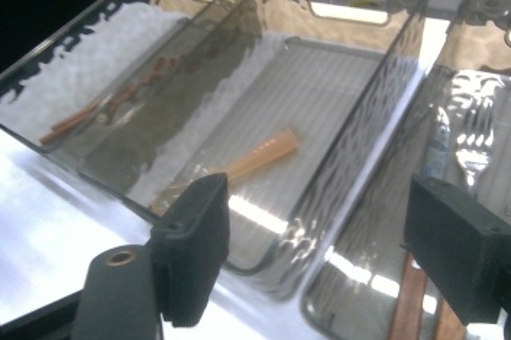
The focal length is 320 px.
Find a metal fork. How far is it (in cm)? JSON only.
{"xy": [475, 138], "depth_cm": 24.5}
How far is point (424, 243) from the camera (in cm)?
8.9
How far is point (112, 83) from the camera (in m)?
0.390
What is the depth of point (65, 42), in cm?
33.5
